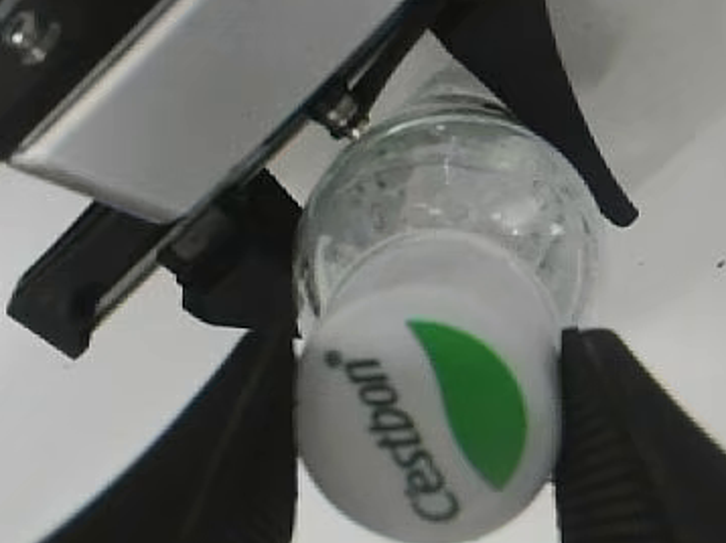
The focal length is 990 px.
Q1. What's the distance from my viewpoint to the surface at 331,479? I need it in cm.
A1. 11.5 centimetres

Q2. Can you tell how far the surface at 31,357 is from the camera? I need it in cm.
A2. 32.0 centimetres

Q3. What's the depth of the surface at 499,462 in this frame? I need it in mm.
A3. 109 millimetres

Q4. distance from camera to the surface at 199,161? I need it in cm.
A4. 13.0 centimetres

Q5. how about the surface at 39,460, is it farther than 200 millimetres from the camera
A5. yes

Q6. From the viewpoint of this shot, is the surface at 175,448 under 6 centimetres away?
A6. no

